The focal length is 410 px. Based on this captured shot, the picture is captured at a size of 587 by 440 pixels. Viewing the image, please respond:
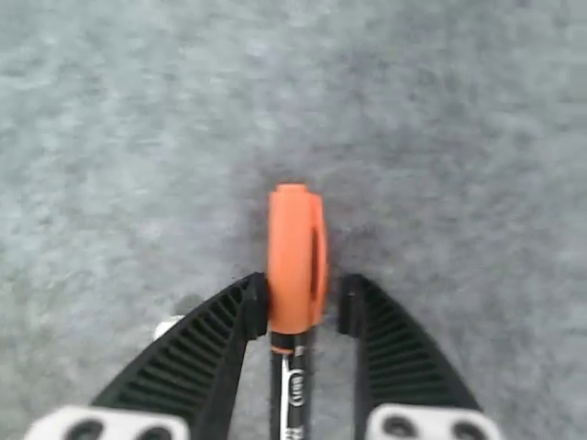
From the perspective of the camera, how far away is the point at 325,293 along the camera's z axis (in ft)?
0.386

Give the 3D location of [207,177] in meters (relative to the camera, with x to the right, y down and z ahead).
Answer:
(-0.028, -0.013, 0.124)

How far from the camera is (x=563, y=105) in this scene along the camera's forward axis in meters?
0.119

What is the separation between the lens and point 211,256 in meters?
0.125

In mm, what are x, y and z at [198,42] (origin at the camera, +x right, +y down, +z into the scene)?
(-30, -52, 121)

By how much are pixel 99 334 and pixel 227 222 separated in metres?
0.053

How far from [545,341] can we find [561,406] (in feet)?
0.069

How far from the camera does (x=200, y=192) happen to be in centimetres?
12.4

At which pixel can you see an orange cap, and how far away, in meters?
(293, 261), 0.113 meters

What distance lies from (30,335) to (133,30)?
0.322 ft

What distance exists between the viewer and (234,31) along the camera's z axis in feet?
0.397

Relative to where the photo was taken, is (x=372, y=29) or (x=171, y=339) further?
(x=372, y=29)

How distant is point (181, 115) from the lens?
123 millimetres

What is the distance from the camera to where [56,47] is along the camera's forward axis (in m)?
0.123

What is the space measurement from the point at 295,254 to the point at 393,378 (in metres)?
0.041

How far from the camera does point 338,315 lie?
0.119m

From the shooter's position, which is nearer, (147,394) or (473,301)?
(147,394)
